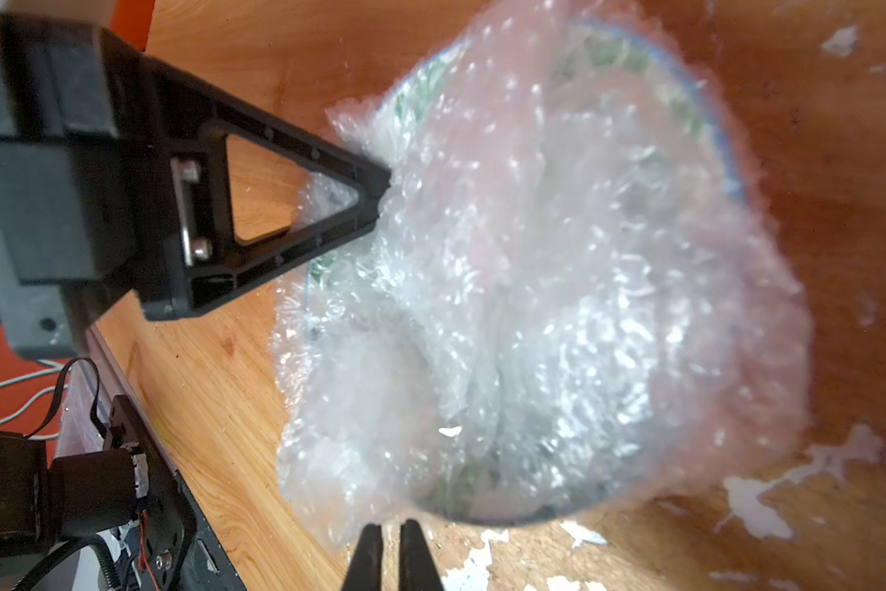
- How far must the jaws travel forward to reach the level of the bowl near column 618, row 53? Give it in centimeters. Answer in a sentence.
- Ignoring sideways offset, the bowl near column 618, row 53 is ahead of the fingertips along the gripper's axis by 2.8cm.
- gripper cam: up or down to line up with the bubble wrap near column 536, row 292? Answer in a sentence.
- Aiming the end effector at the bubble wrap near column 536, row 292 requires, in the camera image, a move up.
- Looking through the gripper camera, what's the vertical distance between the gripper's aim line and the bowl near column 618, row 53? Give it in centimeters. Answer in a sentence.
- In the tool frame, the bowl near column 618, row 53's up/down displacement from the approach line is 10.0cm up.
- What's the remaining forward stroke to the bubble wrap near column 536, row 292? Give it in centimeters. Answer in a sentence.
- The gripper's remaining advance to be level with the bubble wrap near column 536, row 292 is 1.4cm.
- need to line the fingers up with the bubble wrap near column 536, row 292, which way, left or right? Answer in a sentence.
- The side of the gripper that the bubble wrap near column 536, row 292 is on is the right.
